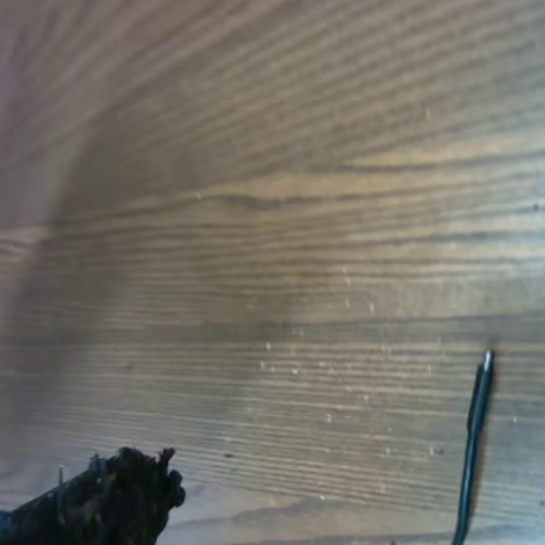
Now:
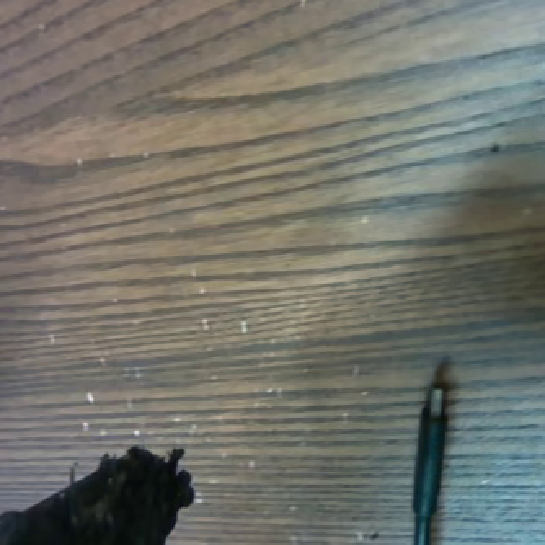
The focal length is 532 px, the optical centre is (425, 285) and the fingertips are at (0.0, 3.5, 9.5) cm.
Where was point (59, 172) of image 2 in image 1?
[270, 203]
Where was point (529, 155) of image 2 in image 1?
out of view
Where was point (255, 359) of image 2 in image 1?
[375, 328]
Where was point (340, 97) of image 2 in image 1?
[444, 171]
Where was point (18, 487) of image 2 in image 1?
[214, 402]
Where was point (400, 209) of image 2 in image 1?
[474, 240]
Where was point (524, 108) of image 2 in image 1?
out of view
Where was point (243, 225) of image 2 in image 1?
[378, 243]
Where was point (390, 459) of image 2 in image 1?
[455, 400]
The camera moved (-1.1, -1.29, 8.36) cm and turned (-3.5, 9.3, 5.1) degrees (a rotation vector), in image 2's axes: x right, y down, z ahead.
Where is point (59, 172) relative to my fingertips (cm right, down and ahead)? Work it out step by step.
In image 1: (270, 203)
Lens distortion: small
Without the rotation = (270, 203) rotated by (3.5, -9.3, -5.1) degrees = (160, 182)
Shift in x = 160 - 59 = 101 px
Pixels from centre = 160 - 425 = -265 px
Depth = (focal length * move right - pixels from centre * move ahead) / shift = (532 * (-1.1) - (-265) * 8.36) / 101 = (-585.2 - (-2215.4)) / 101 = 1630.2 / 101 = 16.1 cm
Right of the camera: about -11.2 cm
Down from the camera: about -3.5 cm
Offset = (right, down, depth) - fingertips = (-11.2, -3.5, 16.1) - (0.0, 3.5, 9.5) = (-11.2, -7.0, 6.6) cm
Between the fingers? no
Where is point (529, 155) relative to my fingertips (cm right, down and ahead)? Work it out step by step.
In image 1: out of view, so can't triangulate
Depth: about 12.5 cm
Right of the camera = (x - centre x) * depth / focal length = (529 - 425) * 12.5 / 532 = 2.4 cm
Down from the camera = (y - centre y) * depth / focal length = (155 - 285) * 12.5 / 532 = -3.1 cm
Offset = (right, down, depth) - fingertips = (2.4, -3.1, 12.5) - (0.0, 3.5, 9.5) = (2.4, -6.6, 3.0) cm
Between the fingers? no
